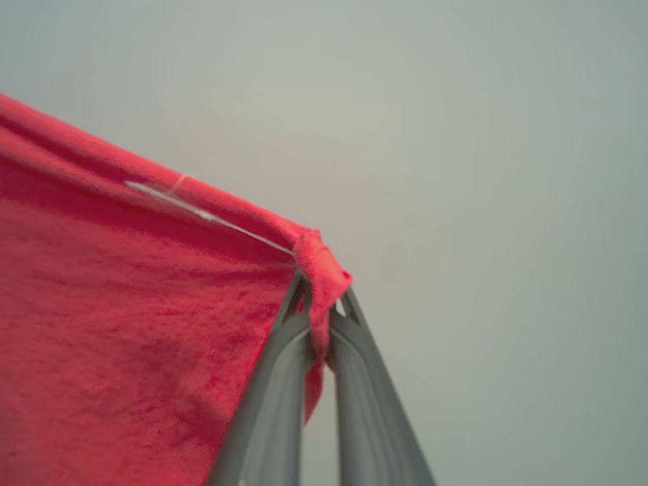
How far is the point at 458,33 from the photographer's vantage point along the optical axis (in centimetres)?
34.5

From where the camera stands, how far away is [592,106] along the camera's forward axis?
1.106 ft

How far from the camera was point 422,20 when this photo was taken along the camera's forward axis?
0.35 m

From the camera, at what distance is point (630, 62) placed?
32.3 centimetres

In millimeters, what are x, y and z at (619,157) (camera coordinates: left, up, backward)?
(-303, 88, -343)

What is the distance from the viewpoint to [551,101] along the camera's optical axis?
34.5cm

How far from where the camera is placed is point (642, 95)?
32.6cm

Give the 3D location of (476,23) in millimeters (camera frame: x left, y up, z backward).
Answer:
(-157, 226, -340)

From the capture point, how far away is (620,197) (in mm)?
356

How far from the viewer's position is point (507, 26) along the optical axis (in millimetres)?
336

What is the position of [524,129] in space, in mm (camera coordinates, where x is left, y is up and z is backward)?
(-220, 125, -369)

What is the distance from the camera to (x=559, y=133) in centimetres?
35.3

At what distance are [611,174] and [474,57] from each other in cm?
18.9
